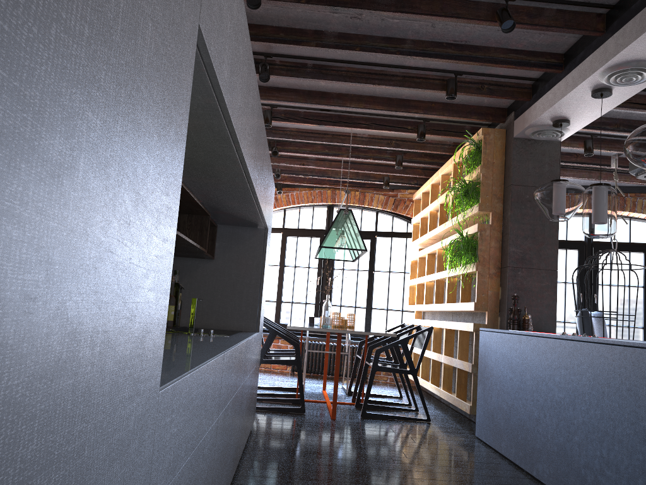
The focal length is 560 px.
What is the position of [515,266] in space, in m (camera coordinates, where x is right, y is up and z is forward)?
(1.54, -0.16, 4.48)

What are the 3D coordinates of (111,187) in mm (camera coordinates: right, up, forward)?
(-260, 71, 687)

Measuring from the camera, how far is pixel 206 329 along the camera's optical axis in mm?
3577

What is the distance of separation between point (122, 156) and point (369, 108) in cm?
422

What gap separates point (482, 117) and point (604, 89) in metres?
1.32

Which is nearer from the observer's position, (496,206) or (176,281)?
(176,281)

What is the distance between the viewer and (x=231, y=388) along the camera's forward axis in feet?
7.59

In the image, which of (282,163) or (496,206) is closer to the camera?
(496,206)

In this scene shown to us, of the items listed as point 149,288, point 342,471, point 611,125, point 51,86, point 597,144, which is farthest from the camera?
point 597,144

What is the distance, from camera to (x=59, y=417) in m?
0.59

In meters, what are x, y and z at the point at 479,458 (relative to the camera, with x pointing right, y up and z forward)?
(1.02, -1.39, 3.65)

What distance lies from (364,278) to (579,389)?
42.4 meters

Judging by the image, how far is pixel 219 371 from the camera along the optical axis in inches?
73.9

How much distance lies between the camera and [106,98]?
25.5 inches

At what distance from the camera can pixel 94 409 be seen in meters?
0.69

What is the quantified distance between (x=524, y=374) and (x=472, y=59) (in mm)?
2083

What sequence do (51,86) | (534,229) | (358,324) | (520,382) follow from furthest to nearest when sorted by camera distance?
(358,324)
(534,229)
(520,382)
(51,86)

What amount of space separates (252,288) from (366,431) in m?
1.44

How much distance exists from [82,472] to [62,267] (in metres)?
0.27

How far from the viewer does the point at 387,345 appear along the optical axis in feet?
16.0

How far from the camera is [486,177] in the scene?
4.72 meters

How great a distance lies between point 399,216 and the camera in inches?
306

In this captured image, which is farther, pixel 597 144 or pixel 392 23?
pixel 597 144
